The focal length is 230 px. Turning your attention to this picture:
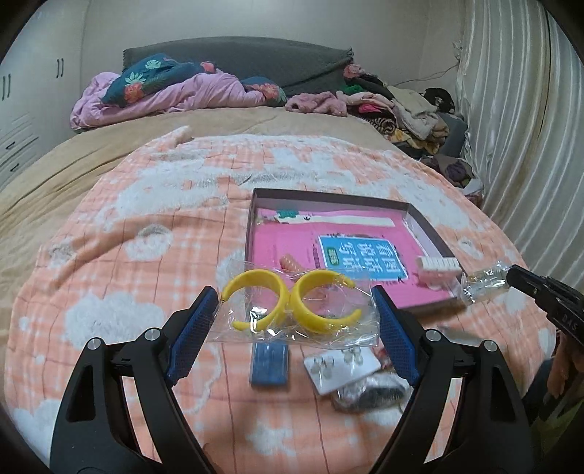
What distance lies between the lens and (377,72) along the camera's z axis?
1.72 meters

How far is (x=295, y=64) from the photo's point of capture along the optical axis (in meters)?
1.58

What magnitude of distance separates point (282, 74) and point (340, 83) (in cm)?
54.3

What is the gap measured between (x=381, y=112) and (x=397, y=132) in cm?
20.3

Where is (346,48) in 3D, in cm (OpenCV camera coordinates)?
(53.6, -178.7, 159.1)

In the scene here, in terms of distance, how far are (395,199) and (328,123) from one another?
0.78 meters

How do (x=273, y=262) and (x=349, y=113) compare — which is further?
(x=349, y=113)

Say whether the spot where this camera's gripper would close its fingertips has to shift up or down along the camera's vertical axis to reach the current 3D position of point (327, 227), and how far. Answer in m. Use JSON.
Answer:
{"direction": "up", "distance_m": 0.042}

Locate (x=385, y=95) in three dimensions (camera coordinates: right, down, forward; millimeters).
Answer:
(788, -1149, 1514)

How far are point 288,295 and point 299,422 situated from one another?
0.463ft

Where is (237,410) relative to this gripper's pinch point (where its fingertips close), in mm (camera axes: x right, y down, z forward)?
(-46, 118, 13)

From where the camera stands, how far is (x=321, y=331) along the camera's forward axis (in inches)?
3.53

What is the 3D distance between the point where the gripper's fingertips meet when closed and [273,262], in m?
0.15

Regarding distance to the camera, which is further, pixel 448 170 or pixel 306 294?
pixel 448 170

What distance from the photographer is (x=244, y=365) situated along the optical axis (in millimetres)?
178

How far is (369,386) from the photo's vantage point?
157 millimetres

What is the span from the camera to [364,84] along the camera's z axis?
4.936 feet

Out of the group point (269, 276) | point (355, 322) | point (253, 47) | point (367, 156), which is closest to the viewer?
point (355, 322)

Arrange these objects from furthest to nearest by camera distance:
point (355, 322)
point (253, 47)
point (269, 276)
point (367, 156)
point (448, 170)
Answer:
point (253, 47) → point (448, 170) → point (367, 156) → point (269, 276) → point (355, 322)

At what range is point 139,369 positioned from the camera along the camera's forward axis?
0.05 m

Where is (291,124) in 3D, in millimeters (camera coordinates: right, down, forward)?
(2, -502, 967)

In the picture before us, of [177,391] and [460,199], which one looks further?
[460,199]

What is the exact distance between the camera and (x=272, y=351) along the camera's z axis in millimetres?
172

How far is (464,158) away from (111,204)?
2.26 m

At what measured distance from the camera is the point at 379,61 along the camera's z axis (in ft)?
5.42

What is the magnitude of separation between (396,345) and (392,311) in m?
0.02

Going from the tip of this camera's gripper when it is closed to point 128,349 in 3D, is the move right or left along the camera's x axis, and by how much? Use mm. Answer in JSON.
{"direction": "left", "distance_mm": 60}
